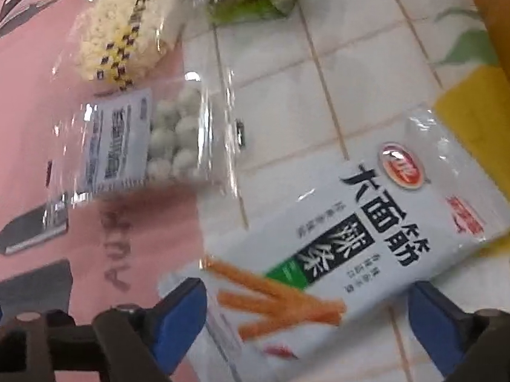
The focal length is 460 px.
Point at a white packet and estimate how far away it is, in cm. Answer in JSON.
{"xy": [400, 217], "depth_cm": 16.3}
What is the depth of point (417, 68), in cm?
19.4
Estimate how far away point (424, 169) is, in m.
0.169
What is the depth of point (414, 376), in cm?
14.8
